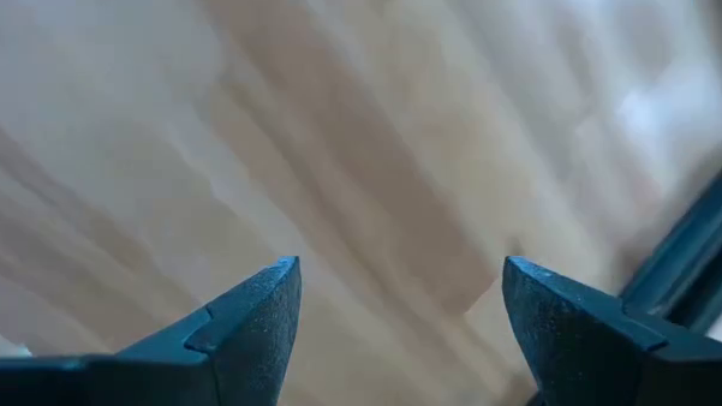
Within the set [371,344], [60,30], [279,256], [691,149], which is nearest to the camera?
[60,30]

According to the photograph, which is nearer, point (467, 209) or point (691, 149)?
point (467, 209)

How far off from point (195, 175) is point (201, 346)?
0.11 metres

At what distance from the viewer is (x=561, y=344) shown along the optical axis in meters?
0.08

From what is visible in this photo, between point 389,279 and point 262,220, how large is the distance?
6.9cm

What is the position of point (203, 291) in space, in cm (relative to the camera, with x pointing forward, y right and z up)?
(16.2, -6.5, -3.6)

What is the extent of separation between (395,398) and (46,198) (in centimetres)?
18.0

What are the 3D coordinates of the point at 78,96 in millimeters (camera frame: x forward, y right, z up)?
(136, -97, 37)

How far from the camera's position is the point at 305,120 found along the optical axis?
166mm

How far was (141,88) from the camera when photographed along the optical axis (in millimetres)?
143

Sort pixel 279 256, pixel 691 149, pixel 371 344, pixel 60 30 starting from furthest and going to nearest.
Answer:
pixel 691 149, pixel 371 344, pixel 279 256, pixel 60 30

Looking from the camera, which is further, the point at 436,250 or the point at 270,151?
the point at 436,250

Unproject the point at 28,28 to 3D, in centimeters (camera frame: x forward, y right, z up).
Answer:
(12.9, -10.8, 5.7)

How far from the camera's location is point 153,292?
0.15 m

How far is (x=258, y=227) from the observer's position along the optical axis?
166mm

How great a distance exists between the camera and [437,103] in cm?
18.8

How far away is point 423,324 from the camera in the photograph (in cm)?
20.6

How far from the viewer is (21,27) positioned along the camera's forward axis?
128 millimetres

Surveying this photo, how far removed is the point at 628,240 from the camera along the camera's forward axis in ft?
0.84

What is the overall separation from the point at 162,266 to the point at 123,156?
4.4 cm

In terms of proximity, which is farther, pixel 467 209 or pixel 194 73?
pixel 467 209

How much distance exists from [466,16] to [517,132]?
6.5cm

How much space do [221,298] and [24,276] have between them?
0.11 meters
